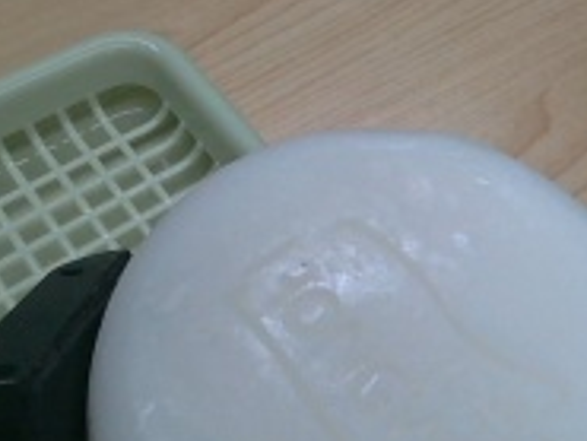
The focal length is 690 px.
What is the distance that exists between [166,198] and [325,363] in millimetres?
132

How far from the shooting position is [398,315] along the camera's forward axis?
0.07 meters

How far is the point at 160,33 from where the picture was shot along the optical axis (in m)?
0.25

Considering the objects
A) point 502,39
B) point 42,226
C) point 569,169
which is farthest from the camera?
point 502,39

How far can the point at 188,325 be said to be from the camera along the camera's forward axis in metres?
0.07

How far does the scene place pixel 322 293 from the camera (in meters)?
0.07

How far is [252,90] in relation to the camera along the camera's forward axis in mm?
236

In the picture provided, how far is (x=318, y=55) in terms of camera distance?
24.7cm

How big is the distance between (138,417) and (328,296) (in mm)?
22

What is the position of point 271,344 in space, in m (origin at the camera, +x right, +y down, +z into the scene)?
(-0.002, 0.012, 0.068)

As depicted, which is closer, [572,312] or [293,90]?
[572,312]

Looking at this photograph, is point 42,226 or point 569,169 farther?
point 569,169

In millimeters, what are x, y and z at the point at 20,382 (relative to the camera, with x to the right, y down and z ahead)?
(-26, 15, 64)

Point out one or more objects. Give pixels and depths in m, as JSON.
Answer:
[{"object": "round white soap bar", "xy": [398, 385], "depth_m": 0.066}]

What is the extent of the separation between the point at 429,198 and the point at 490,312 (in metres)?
0.01

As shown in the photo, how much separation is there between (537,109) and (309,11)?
90 mm

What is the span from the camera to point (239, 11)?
0.836 feet

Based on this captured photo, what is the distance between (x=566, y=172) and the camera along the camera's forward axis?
22.9cm
